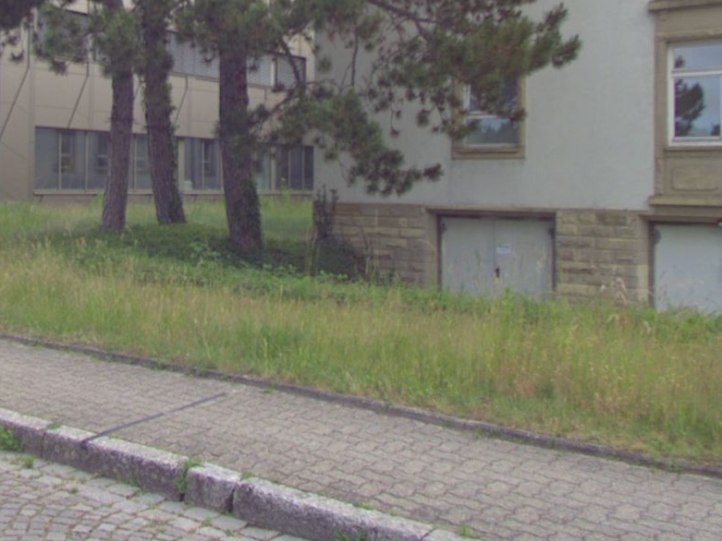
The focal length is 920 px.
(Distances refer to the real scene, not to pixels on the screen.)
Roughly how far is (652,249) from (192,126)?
21445mm

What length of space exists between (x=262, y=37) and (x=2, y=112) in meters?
18.5

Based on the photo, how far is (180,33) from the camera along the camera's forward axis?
12161mm

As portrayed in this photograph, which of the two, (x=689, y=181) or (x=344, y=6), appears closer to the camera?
(x=344, y=6)

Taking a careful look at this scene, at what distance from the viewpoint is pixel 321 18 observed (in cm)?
1241

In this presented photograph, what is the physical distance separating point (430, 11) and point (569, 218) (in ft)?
15.5

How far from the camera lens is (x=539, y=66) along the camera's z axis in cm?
1468

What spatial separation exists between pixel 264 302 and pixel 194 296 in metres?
0.89

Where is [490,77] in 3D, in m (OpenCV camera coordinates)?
(1.79, -2.69, 13.57)

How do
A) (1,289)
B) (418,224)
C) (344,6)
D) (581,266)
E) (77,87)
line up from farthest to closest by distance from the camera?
(77,87) > (418,224) > (581,266) > (344,6) > (1,289)

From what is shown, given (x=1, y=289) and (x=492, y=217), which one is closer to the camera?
(x=1, y=289)

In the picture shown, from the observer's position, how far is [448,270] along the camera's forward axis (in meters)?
20.8

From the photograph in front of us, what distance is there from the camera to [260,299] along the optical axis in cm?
1080

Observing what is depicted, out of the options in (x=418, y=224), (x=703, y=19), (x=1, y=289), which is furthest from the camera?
(x=418, y=224)

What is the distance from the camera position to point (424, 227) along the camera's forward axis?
20506mm

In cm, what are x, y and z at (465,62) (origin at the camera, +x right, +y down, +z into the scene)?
(150, -296, 1387)

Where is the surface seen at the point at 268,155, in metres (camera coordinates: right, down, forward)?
(-1.33, -1.61, 13.32)

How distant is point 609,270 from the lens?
18755mm

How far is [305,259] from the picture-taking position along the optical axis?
20010mm

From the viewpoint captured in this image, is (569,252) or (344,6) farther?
(569,252)

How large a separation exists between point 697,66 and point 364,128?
1143cm

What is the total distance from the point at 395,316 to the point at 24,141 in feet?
72.2

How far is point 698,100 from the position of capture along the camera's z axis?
71.8 ft
